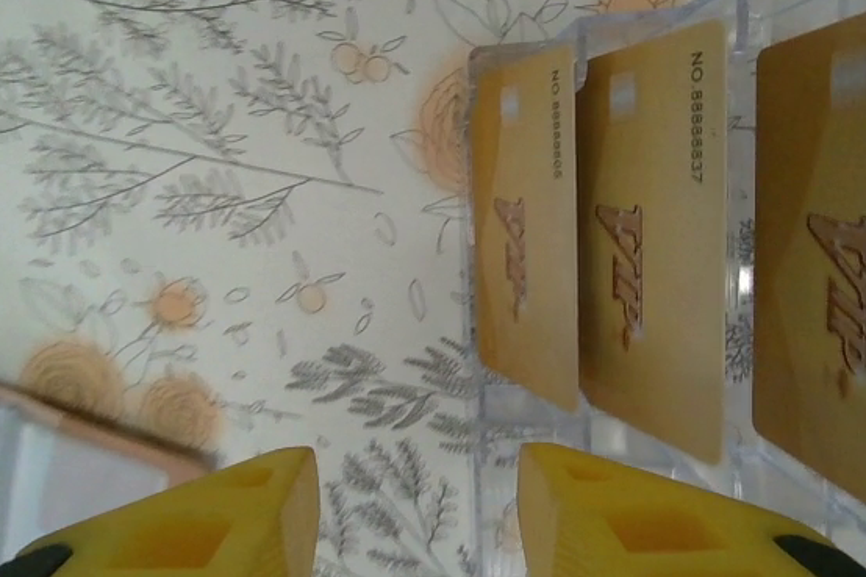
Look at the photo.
Q: The card at column 651, row 100 lands on which side, right or left, if the image is flipped top-to-bottom?
A: right
Q: Were the photo reflected across its vertical midline, where would the card at column 651, row 100 end up, right or left?
A: left
Q: Which vertical rule-of-thirds line is the floral cloth at column 185, row 77 nearer to: right or left?
A: left
